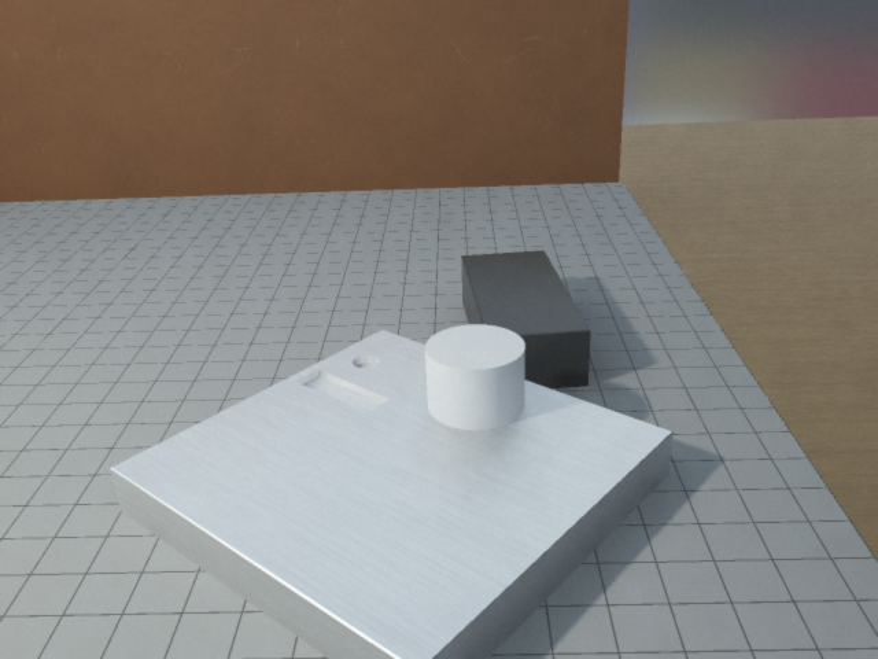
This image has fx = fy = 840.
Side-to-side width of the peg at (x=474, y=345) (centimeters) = 4.1 centimetres
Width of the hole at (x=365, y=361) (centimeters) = 1.3 centimetres
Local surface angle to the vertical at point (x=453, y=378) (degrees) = 0 degrees
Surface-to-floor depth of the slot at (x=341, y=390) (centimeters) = 0.4 centimetres
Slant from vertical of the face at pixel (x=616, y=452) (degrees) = 90 degrees
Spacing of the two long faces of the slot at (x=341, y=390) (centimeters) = 1.4 centimetres
